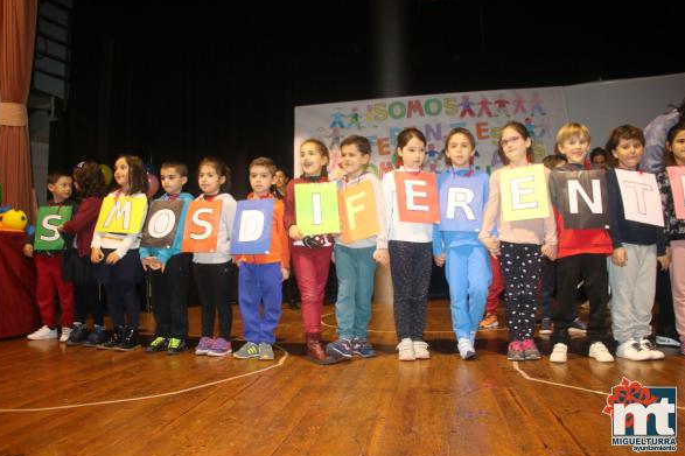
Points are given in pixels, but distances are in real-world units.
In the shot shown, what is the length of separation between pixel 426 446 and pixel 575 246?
63.0 inches

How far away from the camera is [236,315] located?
189 inches

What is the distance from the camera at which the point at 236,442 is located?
1462mm

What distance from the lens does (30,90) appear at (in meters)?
5.53

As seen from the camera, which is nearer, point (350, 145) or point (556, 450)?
point (556, 450)

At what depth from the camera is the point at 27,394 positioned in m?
2.07

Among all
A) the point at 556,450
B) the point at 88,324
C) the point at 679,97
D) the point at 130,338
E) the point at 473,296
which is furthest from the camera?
the point at 679,97

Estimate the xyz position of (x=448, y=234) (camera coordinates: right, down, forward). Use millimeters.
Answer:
(603, 39, 2698)

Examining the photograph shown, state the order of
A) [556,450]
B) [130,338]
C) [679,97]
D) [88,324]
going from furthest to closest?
[679,97]
[88,324]
[130,338]
[556,450]

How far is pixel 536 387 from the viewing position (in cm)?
199

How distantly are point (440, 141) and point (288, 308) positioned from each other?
2.56 m

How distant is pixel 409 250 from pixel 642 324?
1323mm

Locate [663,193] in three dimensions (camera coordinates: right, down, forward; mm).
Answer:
(1862, -203, 2758)

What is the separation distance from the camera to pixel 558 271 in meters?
2.61

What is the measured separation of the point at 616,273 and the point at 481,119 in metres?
3.12

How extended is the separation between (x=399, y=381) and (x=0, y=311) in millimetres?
3129

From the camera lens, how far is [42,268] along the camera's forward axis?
355cm

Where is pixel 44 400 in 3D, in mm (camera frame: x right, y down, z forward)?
(-1237, 718, 1977)

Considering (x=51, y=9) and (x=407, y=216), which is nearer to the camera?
(x=407, y=216)

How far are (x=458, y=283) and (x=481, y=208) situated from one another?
1.46ft

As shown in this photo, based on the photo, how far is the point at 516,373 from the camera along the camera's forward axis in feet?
7.33

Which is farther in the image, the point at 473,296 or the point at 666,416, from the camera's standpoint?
the point at 473,296

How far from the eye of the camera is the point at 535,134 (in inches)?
207
